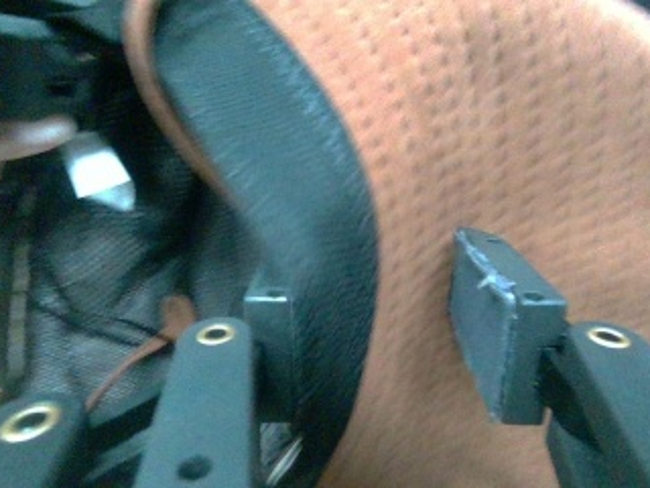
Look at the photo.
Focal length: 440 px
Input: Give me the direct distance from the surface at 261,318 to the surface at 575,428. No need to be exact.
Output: 5 centimeters
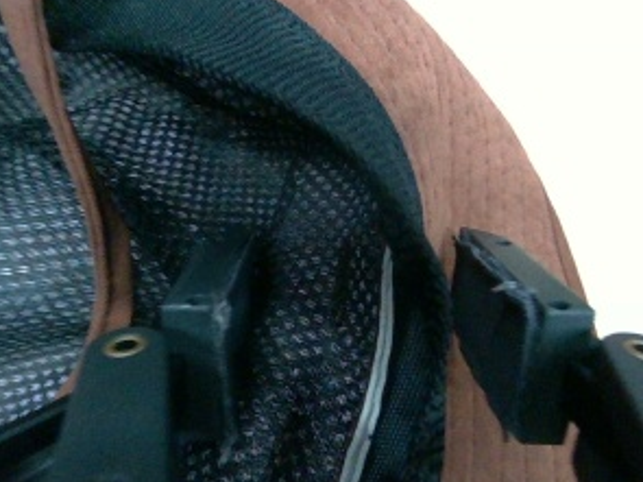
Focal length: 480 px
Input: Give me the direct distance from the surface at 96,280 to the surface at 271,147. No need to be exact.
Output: 5 centimeters
